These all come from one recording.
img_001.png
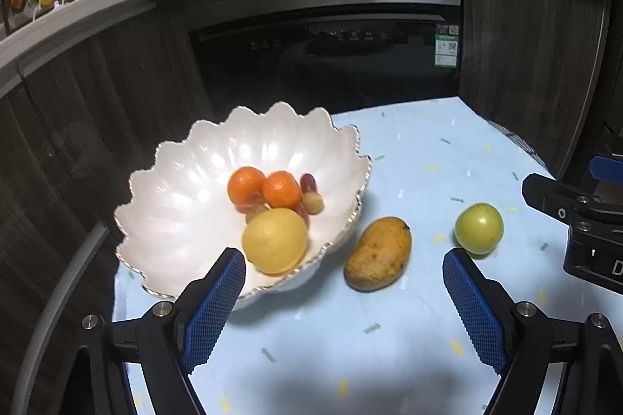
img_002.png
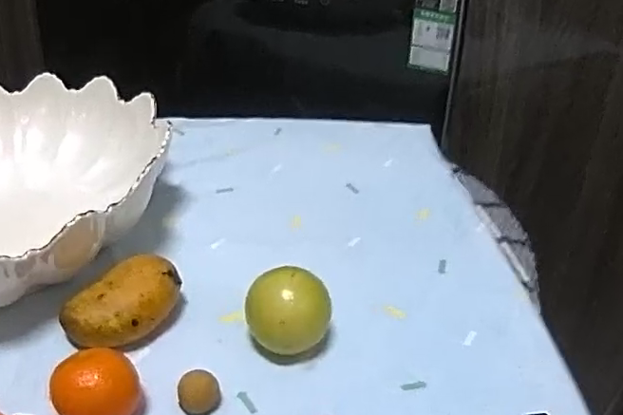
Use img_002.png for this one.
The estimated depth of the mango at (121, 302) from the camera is 32.1 cm.
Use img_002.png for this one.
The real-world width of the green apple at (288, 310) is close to 4.8 cm.
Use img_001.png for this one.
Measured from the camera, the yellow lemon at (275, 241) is 22.4 cm away.
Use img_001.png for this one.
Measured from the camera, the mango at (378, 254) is 23.3 cm away.
